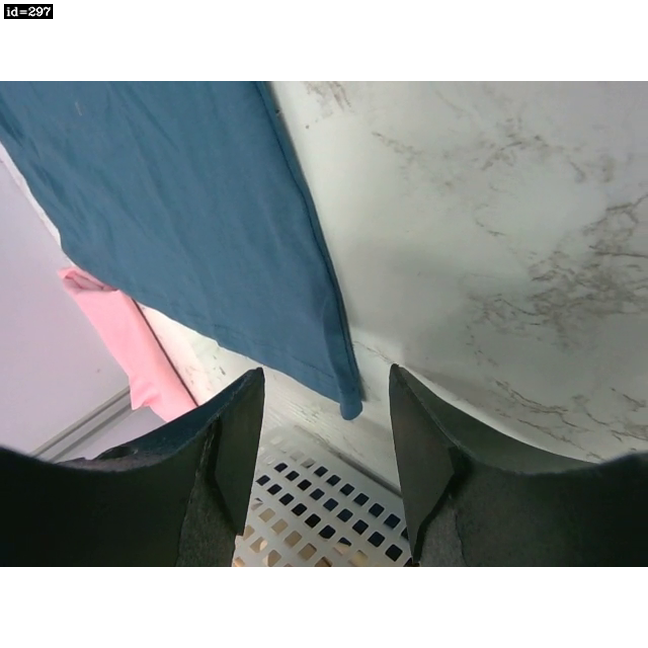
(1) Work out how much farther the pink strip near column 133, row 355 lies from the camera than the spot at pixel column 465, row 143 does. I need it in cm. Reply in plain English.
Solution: The camera's distance to the pink strip near column 133, row 355 is greater than its distance to the spot at pixel column 465, row 143 by 38 cm.
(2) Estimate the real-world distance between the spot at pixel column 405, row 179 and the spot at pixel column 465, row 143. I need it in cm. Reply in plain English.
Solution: distance from the spot at pixel column 405, row 179 to the spot at pixel column 465, row 143 is roughly 2 cm
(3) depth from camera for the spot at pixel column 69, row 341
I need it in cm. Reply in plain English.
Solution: The z-distance from the camera to the spot at pixel column 69, row 341 is 59 cm.
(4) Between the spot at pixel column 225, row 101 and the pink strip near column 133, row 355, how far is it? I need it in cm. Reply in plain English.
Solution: The real-world distance between the pink strip near column 133, row 355 and the spot at pixel column 225, row 101 is approximately 40 cm.
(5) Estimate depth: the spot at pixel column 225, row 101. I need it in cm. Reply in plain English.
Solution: The camera depth at the spot at pixel column 225, row 101 is 14 cm.
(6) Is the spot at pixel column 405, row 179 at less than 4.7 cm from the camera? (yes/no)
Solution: no
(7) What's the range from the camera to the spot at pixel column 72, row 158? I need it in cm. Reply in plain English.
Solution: The estimated depth of the spot at pixel column 72, row 158 from the camera is 28 cm.
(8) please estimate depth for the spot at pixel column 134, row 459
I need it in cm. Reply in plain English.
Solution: Relative to the camera, the spot at pixel column 134, row 459 sits at a depth of 7 cm.
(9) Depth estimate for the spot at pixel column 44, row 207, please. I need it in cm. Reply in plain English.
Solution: The camera depth at the spot at pixel column 44, row 207 is 44 cm.
